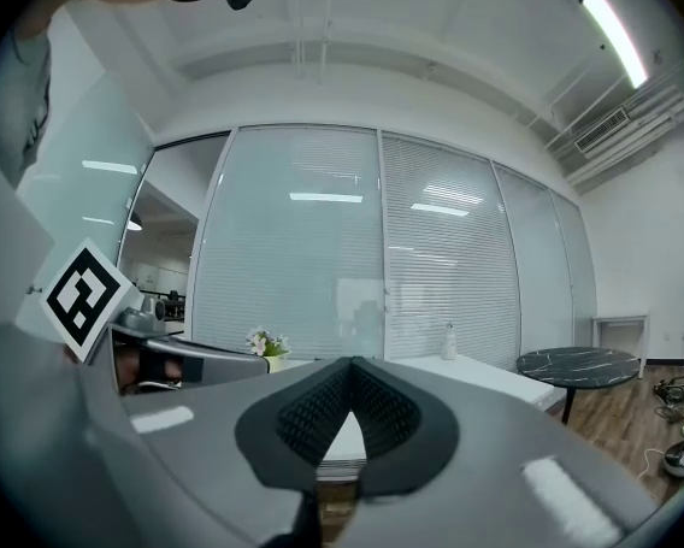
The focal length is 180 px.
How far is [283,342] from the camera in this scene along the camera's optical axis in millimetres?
781

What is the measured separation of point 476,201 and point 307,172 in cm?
128.8

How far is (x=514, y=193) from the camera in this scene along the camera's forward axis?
4.031 ft

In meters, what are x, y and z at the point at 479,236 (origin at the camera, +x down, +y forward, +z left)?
(-0.269, 1.113, -1.006)

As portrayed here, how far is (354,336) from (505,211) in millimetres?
1601

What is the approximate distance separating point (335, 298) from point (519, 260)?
1.499 metres

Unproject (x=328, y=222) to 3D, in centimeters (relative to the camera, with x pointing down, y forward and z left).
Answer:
(-30.5, 104.6, 8.3)

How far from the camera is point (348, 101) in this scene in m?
1.234

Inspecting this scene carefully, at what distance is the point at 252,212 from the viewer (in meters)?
1.023

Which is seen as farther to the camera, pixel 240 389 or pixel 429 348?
pixel 429 348

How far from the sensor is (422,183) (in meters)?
1.143

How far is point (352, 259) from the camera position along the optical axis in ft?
3.351

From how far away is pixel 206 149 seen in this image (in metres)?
1.261

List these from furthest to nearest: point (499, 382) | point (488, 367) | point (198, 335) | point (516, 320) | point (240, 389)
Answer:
point (516, 320), point (198, 335), point (488, 367), point (499, 382), point (240, 389)

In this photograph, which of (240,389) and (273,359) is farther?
(273,359)

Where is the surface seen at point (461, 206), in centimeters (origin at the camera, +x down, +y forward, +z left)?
(-49.7, 114.0, -88.4)

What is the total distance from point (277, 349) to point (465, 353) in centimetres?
110.2

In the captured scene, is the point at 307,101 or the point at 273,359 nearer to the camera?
the point at 273,359

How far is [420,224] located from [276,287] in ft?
3.143

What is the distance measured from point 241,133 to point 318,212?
99.3 cm

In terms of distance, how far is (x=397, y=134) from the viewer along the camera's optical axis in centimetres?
120.0

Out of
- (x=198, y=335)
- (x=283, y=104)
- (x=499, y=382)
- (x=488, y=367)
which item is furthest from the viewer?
(x=283, y=104)

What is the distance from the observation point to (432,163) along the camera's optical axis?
118.9 centimetres
